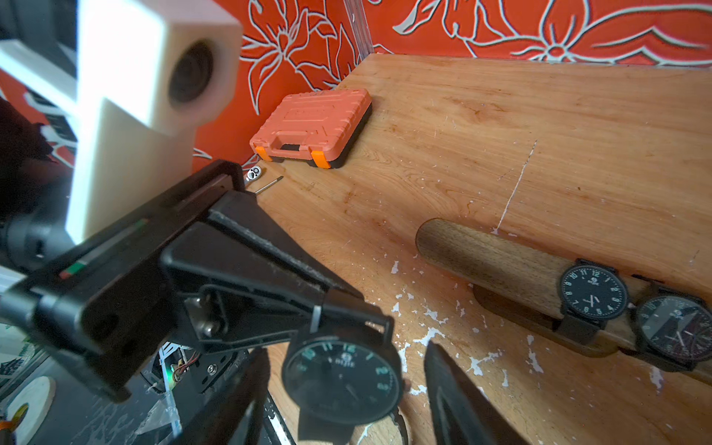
Distance of the spot at <519, 388> from the lens?
Answer:
around 0.246 meters
How far is the spot at <93, 26> from me, looking through this camera?
Answer:
around 0.062 meters
So how far away from us is the spot at <256, 62> in this picture?
Answer:
around 0.612 meters
How far back from the lens is the spot at <118, 258>?
Answer:
around 0.089 meters
Camera-to-spot at <357, 277> range?
Answer:
around 0.378 meters
